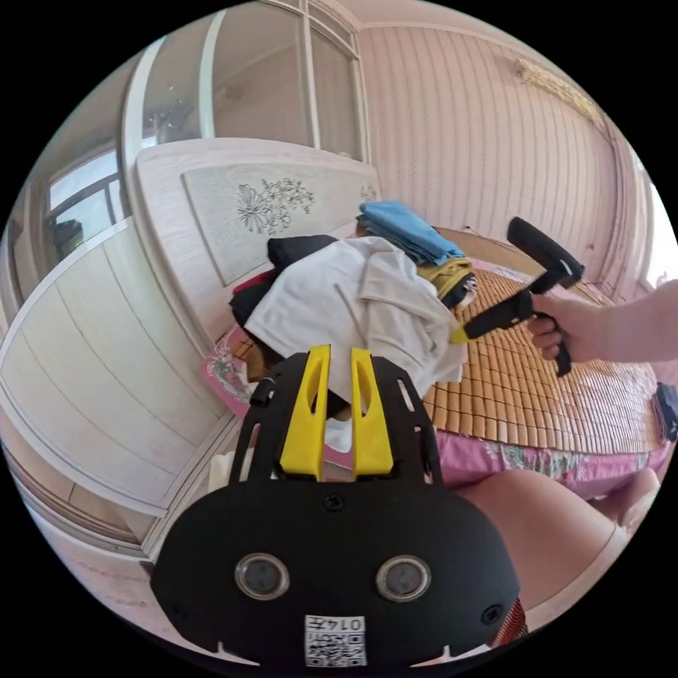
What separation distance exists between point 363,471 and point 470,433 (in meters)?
0.312

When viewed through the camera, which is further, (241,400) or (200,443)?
(200,443)

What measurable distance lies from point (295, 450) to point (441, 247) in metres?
0.468

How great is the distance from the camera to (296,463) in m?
0.060

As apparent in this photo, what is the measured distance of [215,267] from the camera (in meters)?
0.446

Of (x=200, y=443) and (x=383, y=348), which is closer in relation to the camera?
(x=383, y=348)

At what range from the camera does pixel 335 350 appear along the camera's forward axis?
0.249 m

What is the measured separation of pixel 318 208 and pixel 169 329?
790 mm

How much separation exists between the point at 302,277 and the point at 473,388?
0.368 meters

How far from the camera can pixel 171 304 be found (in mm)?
459

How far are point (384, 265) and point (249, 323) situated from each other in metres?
0.248

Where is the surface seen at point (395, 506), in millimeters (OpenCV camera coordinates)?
(15, 45, 44)

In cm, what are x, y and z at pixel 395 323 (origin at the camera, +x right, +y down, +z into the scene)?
(6.6, -2.8, 23.6)

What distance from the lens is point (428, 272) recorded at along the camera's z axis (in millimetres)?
418

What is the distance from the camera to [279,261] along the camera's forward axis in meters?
0.297

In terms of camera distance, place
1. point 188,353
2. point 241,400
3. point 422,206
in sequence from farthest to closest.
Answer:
point 422,206 → point 188,353 → point 241,400

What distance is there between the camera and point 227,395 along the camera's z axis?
488 mm

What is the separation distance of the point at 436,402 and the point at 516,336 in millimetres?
360

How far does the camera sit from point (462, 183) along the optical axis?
123.5cm

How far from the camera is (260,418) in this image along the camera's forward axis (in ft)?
0.242

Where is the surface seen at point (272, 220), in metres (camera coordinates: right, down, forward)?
(-0.237, -0.428, 0.576)

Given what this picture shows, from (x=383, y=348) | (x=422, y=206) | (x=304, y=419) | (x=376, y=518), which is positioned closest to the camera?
(x=376, y=518)

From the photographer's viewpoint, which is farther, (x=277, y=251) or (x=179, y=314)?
(x=179, y=314)
